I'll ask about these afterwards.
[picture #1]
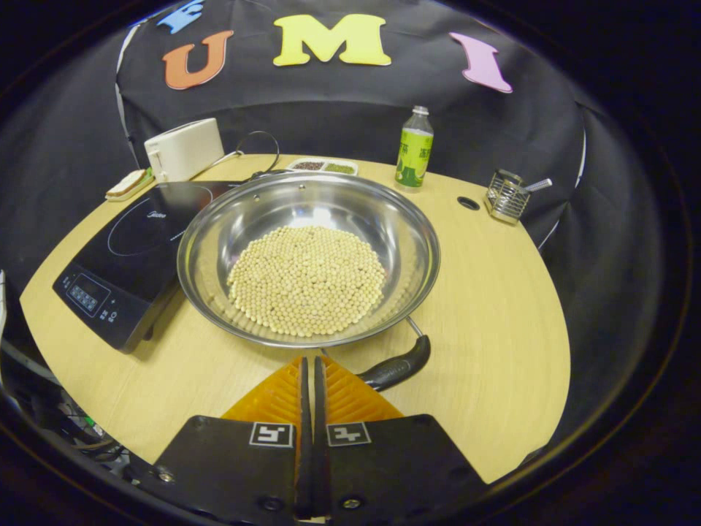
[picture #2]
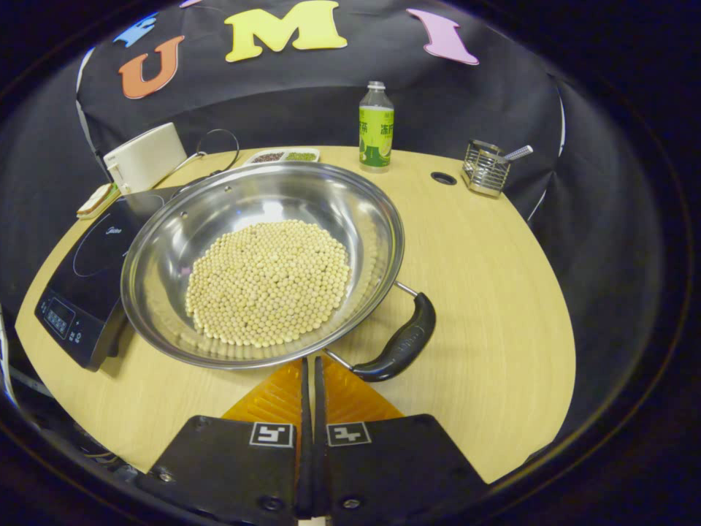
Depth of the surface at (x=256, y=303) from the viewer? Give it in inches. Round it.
8 inches.

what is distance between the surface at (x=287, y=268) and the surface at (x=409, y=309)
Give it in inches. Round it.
Approximately 5 inches.

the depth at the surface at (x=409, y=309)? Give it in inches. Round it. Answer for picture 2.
Approximately 9 inches.

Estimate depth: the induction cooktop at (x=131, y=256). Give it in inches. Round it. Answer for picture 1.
The depth is 8 inches.

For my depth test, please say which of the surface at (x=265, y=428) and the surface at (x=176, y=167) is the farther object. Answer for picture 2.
The surface at (x=176, y=167) is the farther one.

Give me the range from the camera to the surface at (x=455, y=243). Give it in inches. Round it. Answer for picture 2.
The surface at (x=455, y=243) sits about 12 inches away.

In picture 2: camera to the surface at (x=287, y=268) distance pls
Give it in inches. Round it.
The camera is 9 inches from the surface at (x=287, y=268).

